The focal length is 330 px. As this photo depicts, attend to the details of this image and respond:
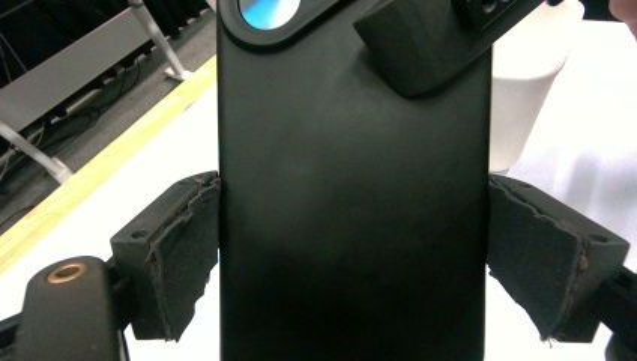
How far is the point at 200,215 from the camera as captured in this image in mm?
81

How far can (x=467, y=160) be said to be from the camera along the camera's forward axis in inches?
3.30

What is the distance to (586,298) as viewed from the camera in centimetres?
6.2

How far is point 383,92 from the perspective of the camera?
0.084 meters

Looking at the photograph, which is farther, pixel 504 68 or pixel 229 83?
pixel 504 68

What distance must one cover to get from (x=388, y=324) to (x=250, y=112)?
2.70 inches

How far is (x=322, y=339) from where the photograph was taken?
0.091 meters

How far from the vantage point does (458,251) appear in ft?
0.280

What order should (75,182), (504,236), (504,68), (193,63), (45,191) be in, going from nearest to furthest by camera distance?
1. (504,236)
2. (504,68)
3. (75,182)
4. (45,191)
5. (193,63)

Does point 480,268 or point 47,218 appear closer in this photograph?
point 480,268

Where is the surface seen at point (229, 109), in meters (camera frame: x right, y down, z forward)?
(-0.024, -0.019, 0.088)

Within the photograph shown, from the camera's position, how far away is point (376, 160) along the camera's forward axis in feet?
0.278

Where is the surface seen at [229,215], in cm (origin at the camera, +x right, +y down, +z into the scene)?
(-2.5, 1.0, 9.1)

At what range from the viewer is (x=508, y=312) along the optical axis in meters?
0.199

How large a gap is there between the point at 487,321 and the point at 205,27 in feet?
7.782

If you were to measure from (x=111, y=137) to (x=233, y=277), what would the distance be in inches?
71.99

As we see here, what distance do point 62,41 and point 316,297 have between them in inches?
77.48

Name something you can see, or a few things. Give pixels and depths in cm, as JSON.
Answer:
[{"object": "case", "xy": [353, 196], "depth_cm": 8.6}]
